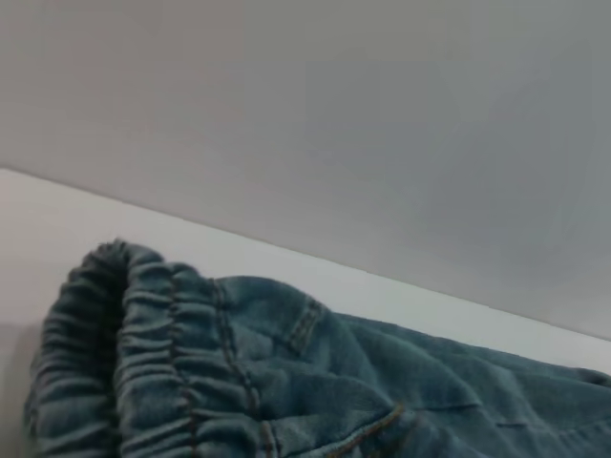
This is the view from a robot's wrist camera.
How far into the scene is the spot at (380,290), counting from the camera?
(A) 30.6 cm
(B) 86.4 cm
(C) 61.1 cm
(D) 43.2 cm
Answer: D
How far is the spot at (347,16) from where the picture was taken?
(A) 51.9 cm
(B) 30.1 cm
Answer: B
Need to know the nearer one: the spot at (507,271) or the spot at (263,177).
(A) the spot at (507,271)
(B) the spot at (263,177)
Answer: B
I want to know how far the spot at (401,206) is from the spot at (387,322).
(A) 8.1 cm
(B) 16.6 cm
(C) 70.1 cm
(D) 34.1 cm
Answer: A
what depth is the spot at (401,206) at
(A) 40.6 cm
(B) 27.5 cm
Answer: A
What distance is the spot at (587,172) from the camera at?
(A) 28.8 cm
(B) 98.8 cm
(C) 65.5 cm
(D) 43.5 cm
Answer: D
